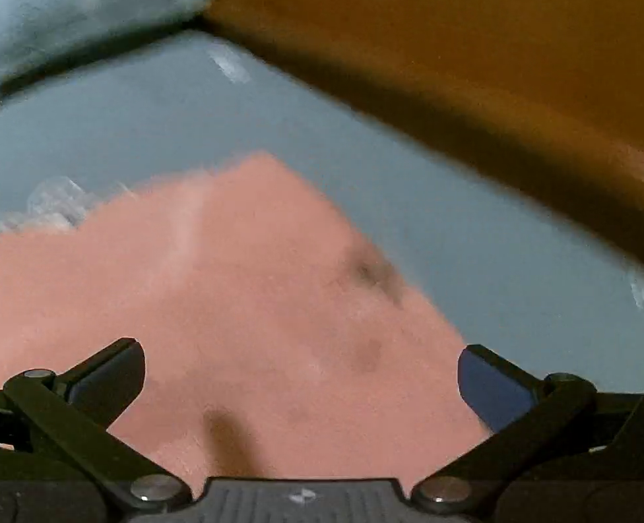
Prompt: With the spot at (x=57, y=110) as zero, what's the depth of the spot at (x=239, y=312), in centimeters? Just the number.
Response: -34.9

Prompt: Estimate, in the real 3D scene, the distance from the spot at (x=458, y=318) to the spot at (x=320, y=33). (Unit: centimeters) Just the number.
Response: 33.1

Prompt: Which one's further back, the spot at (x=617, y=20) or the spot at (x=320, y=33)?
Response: spot at (x=320, y=33)

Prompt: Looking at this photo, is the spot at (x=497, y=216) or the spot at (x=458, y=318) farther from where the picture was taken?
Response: spot at (x=497, y=216)

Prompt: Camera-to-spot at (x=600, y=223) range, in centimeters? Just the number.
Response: 27.3

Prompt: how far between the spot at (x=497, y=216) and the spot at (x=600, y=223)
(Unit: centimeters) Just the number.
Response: 6.9

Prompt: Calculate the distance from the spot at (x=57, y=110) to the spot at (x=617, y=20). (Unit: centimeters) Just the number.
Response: 60.7

